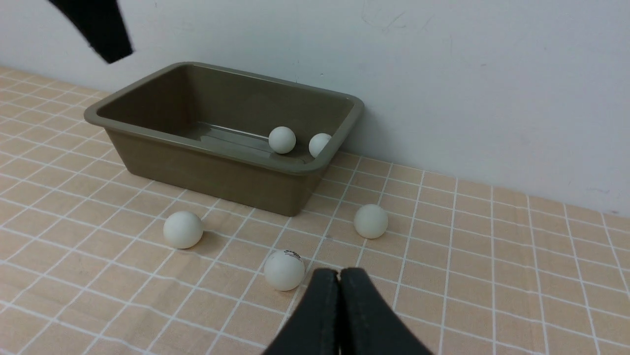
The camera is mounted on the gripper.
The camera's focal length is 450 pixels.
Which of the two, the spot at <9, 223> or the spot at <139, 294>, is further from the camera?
The spot at <9, 223>.
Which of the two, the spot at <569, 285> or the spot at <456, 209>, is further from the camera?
The spot at <456, 209>.
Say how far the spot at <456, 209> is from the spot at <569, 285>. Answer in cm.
15.8 cm.
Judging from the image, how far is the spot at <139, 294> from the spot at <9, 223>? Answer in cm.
19.5 cm.
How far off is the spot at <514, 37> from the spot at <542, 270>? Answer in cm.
27.6 cm.
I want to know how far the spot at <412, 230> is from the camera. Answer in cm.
54.9 cm.
